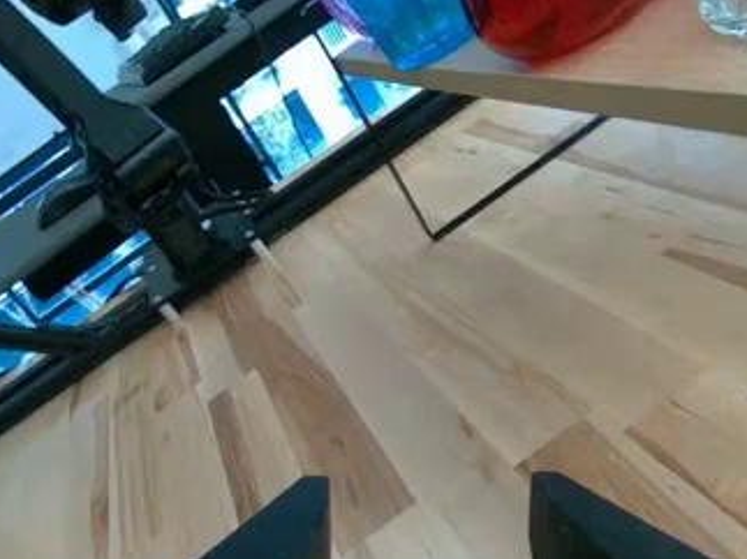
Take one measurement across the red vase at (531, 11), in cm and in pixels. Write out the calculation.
Actual size ≈ 5.4 cm
Edges: (468, 11), (632, 11)
Size in pixels = 632 - 468 = 164 px
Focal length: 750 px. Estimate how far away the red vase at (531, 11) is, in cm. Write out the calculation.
Distance = focal length · actual size / size in pixels = 750 · 5.4 / 164 = 24.7 cm
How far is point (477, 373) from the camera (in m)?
0.403
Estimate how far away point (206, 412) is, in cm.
54.1
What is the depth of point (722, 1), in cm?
18.4
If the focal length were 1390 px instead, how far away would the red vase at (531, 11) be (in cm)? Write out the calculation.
Distance = focal length · actual size / size in pixels = 1390 · 5.4 / 164 = 45.8 cm
